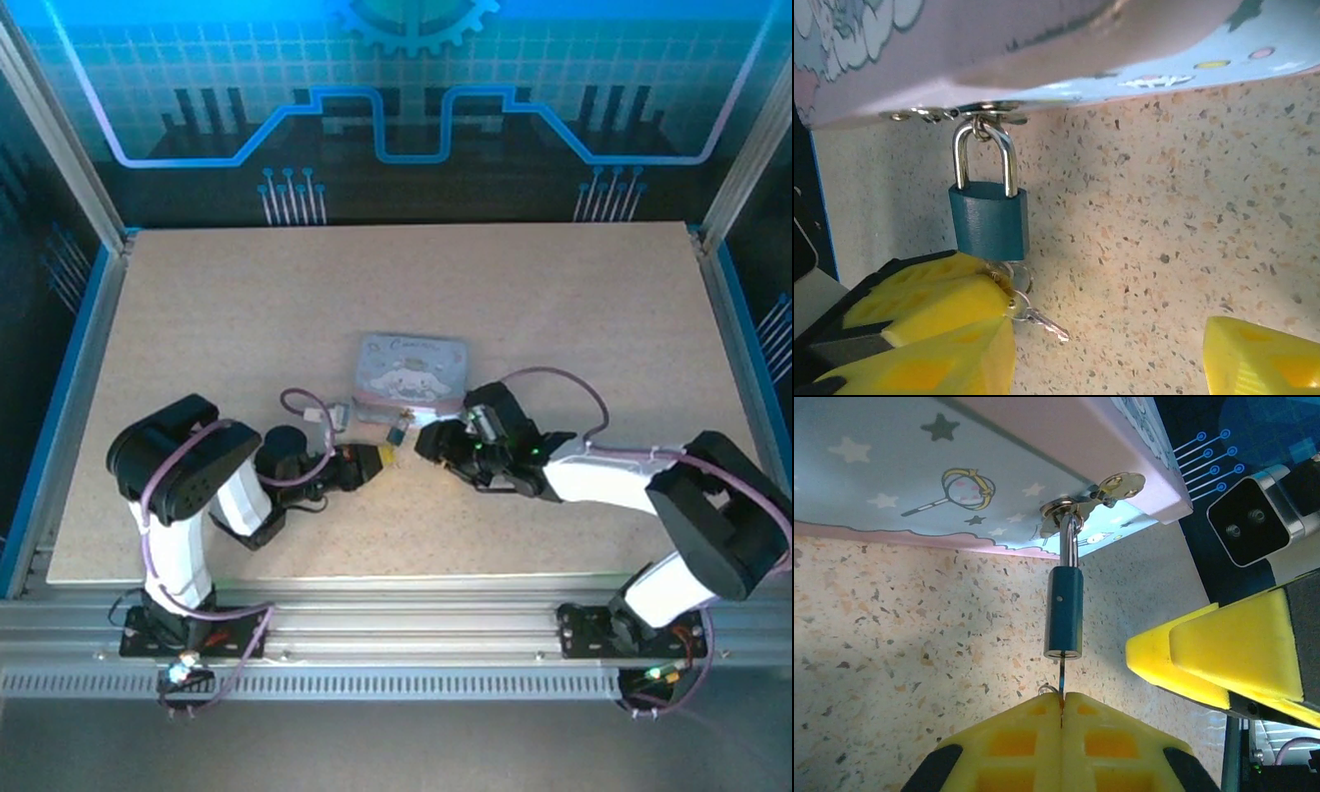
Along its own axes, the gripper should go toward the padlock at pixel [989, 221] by 0.038 metres to the left and 0.011 metres up.
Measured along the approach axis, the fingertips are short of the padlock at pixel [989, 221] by 0.037 metres.
